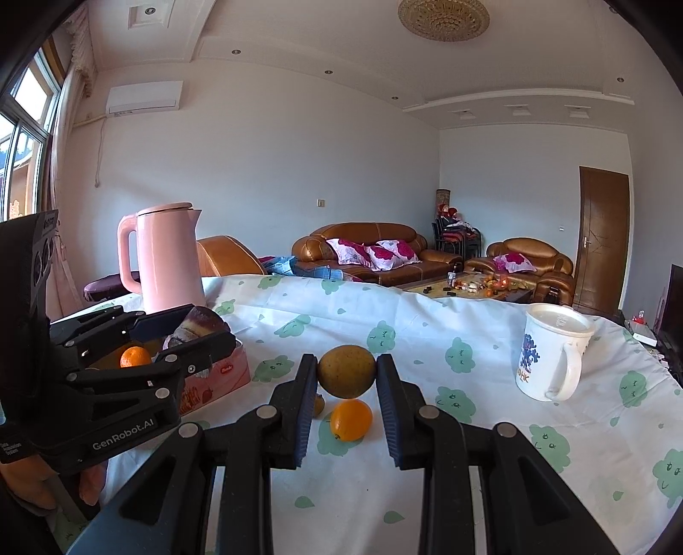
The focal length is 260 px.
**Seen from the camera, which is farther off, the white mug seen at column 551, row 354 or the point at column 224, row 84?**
The point at column 224, row 84.

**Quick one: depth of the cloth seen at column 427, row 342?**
Approx. 36.8 cm.

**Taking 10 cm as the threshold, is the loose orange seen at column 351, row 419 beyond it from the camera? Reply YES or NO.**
YES.

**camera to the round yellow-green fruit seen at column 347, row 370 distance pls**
Approx. 11.0 cm.

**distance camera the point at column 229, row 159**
Approx. 221.5 cm.

